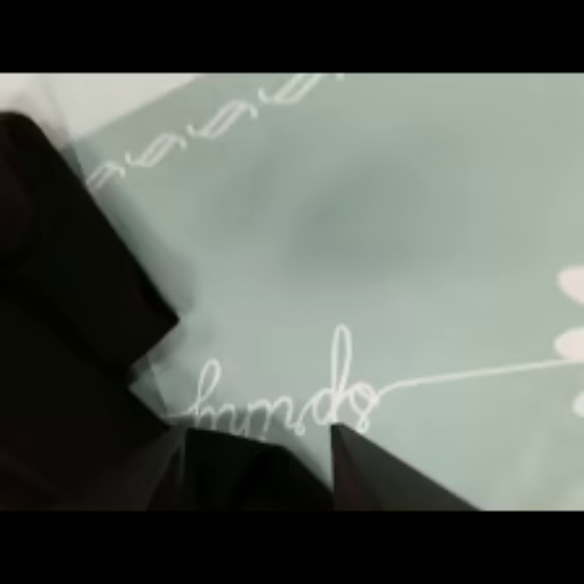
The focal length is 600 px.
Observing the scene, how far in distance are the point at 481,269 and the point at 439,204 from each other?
26 millimetres

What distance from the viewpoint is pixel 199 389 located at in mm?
283

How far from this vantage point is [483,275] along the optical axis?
0.203 m

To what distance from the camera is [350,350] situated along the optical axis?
0.775ft

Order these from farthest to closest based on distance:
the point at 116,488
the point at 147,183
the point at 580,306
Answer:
the point at 147,183 > the point at 580,306 > the point at 116,488

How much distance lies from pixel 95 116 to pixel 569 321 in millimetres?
209

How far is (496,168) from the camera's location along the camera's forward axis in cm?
19.2

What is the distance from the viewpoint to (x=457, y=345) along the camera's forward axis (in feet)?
0.702

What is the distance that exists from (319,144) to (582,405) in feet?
0.417

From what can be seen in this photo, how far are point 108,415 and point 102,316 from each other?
47mm

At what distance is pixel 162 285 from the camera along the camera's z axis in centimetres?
27.5

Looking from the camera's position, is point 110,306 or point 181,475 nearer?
point 181,475

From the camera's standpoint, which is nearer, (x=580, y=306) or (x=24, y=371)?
(x=580, y=306)

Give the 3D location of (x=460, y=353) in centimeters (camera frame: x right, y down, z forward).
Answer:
(7.4, 1.0, 21.4)

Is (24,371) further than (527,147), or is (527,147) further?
(24,371)

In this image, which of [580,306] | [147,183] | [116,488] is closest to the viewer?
[116,488]

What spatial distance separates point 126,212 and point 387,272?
124mm

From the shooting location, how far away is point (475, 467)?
8.81 inches

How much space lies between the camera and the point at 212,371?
0.904ft

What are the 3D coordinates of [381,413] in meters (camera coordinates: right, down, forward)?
(0.051, 0.035, 0.237)

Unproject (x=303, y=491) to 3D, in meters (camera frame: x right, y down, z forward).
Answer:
(0.022, 0.072, 0.258)

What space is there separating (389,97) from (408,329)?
0.268ft

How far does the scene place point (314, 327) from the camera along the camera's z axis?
0.792 feet
